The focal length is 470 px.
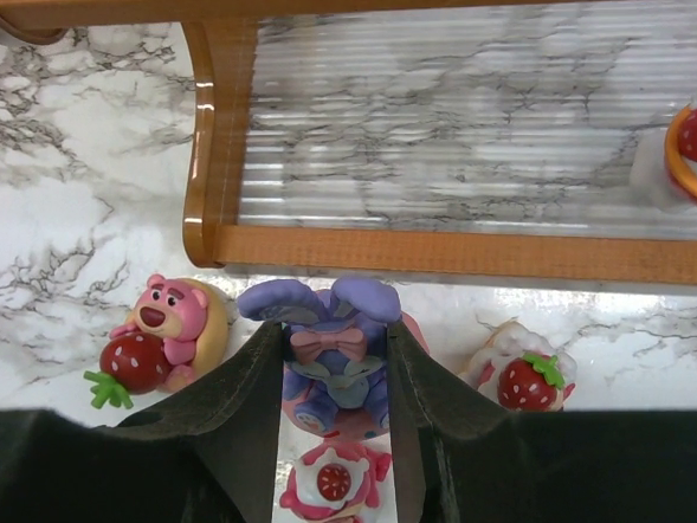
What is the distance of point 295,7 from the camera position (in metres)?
0.110

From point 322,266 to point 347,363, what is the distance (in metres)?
0.102

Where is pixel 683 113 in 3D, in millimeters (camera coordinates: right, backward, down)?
(129, -176, -57)

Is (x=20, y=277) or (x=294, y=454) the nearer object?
(x=294, y=454)

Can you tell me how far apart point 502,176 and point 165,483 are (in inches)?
9.13

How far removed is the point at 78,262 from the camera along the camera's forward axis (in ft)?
0.930

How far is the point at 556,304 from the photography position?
0.233 m

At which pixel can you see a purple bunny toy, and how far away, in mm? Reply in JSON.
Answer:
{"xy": [329, 341], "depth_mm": 132}

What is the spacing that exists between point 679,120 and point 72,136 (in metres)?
0.330

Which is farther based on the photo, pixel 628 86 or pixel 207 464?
pixel 628 86

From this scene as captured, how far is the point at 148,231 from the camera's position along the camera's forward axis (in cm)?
27.9

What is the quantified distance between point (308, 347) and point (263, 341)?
1.5cm

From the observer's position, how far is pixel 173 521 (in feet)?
0.196

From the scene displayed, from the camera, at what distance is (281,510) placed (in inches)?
9.37

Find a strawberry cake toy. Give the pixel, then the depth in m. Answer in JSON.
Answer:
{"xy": [524, 370], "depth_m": 0.166}

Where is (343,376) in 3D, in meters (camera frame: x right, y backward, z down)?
(-0.001, -0.142, 0.035)

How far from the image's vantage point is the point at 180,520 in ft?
0.200

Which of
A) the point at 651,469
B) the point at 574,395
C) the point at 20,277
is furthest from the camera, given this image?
the point at 20,277

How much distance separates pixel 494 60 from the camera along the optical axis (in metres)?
0.260
